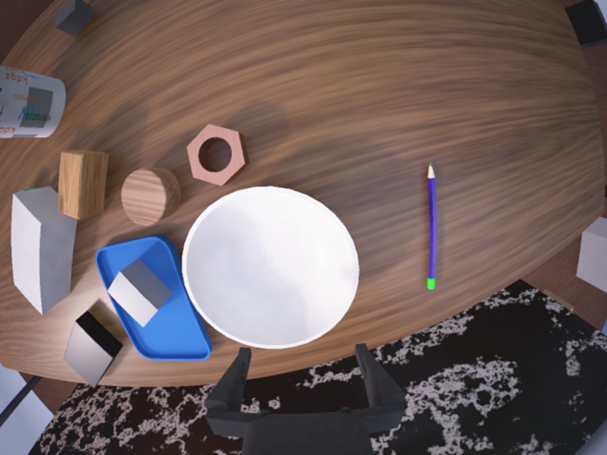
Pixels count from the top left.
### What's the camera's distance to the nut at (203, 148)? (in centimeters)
Looks like 16.3 centimeters.

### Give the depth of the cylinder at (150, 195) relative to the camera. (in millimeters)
That's 155 millimeters.

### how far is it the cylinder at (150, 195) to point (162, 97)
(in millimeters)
About 84 millimeters, straight-line.

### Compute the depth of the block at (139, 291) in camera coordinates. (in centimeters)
About 16.6 centimeters.

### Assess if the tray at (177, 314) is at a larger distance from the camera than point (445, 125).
yes

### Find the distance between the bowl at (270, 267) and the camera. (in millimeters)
I'd estimate 196 millimeters.

